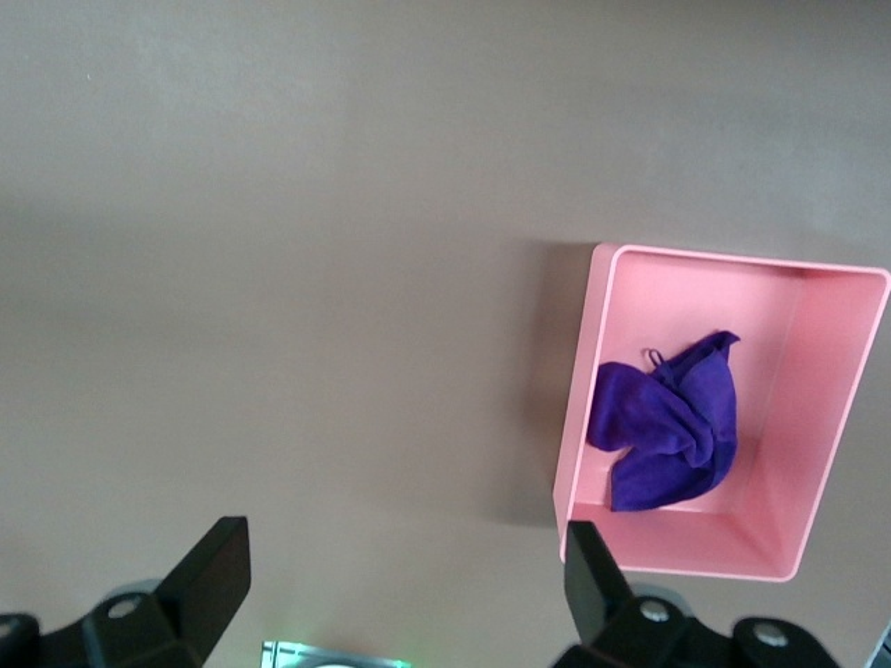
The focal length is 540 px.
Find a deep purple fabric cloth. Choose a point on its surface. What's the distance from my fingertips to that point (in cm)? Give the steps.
Where the fingertips would meet: at (413, 532), depth ≈ 16.4 cm
Deep purple fabric cloth: at (673, 414), depth ≈ 55.8 cm
Forward = object depth − fingertip depth = 55.8 − 16.4 = 39.4 cm
Right of the fingertips ≈ 24.4 cm
Down from the fingertips ≈ 2.1 cm
Straight-line distance = √(forward² + right² + down²) = √(39.4² + 24.4² + 2.1²) = 46.4 cm
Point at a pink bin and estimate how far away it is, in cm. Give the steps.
Pixel: (805, 319)
Edge pixels: (690, 574), (742, 258)
Apparent size = √((742 − 690)² + (574 − 258)²) = 320 px
Real size ≈ 32.7 cm
Depth = focal length × real size ÷ apparent size = 540 × 32.7 ÷ 320 = 55.2 cm
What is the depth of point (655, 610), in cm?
10.3
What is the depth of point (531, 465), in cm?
62.3
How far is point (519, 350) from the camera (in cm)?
58.2
